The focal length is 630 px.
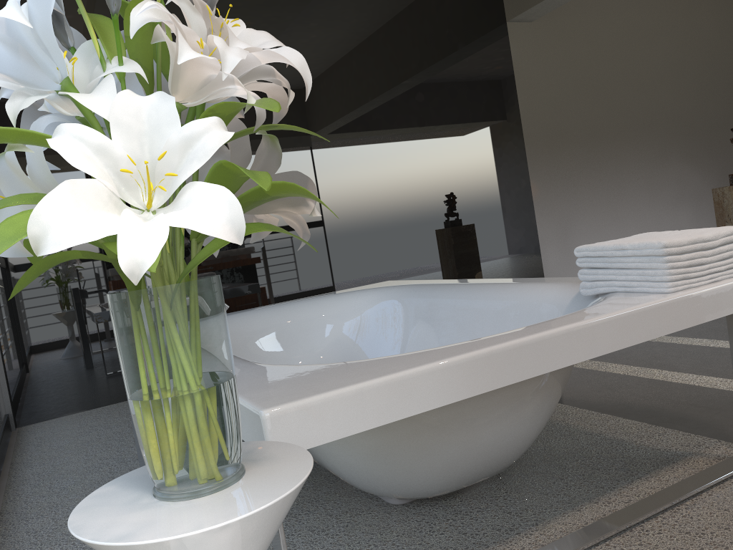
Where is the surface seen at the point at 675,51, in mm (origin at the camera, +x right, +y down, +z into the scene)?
(3010, -2118, 6187)

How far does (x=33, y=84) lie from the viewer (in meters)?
0.66

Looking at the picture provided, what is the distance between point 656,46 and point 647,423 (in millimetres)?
5104

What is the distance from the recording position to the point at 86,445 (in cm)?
298

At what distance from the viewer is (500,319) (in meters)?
2.24

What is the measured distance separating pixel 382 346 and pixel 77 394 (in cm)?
202

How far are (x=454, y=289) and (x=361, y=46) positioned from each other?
2.73 meters

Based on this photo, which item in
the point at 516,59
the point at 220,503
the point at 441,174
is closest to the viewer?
the point at 220,503

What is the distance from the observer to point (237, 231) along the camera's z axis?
65 cm

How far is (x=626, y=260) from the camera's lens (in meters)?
1.63

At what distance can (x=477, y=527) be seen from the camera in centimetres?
158

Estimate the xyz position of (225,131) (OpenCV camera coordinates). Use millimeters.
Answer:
(-149, -144, 668)

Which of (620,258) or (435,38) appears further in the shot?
(435,38)

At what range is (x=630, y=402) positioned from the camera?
7.63ft

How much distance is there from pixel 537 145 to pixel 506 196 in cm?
56

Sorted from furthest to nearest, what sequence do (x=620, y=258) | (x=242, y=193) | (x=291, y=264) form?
(x=291, y=264) > (x=620, y=258) > (x=242, y=193)

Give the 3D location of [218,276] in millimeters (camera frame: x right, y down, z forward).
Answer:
(-190, 10, 814)

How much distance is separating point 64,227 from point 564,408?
2140 mm

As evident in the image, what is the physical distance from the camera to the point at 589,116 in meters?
5.65

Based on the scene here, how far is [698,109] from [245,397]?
6.51 metres

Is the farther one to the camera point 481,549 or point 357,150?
point 357,150

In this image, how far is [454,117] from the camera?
16.4ft
